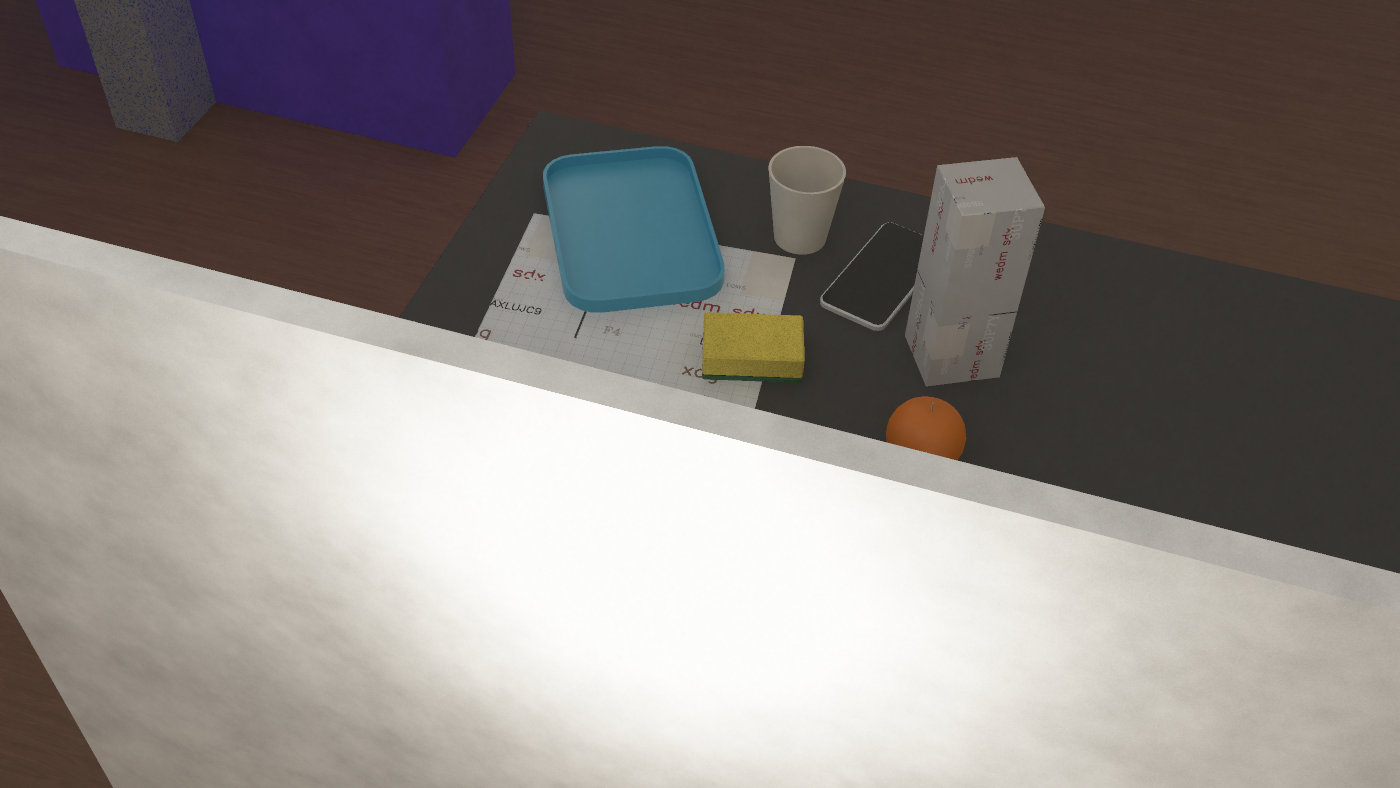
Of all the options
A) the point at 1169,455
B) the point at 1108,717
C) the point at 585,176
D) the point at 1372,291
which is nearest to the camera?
the point at 1108,717

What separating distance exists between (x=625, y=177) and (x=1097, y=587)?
1.082m

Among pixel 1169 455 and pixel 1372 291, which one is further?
pixel 1372 291

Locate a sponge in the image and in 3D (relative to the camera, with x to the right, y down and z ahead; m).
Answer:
(753, 347), at (0.052, -0.045, 1.385)

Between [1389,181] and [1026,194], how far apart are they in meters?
1.745

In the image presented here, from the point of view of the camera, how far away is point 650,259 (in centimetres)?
151.2

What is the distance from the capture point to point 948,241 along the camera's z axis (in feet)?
4.219

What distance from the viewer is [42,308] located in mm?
703

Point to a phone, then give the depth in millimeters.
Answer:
(877,278), 1496 millimeters

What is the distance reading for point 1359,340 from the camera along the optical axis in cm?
146.6

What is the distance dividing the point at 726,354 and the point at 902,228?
0.978 ft

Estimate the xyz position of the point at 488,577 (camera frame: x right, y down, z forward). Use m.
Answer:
(-0.112, 0.097, 0.751)

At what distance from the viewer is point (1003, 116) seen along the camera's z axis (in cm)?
277.7

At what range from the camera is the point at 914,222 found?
5.159 ft

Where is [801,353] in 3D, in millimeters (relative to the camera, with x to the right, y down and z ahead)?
(98, -39, 1382)

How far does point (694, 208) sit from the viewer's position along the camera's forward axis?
1572 millimetres

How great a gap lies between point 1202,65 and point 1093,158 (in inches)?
16.84

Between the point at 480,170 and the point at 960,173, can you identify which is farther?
the point at 480,170

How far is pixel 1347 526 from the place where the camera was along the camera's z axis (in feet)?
4.261
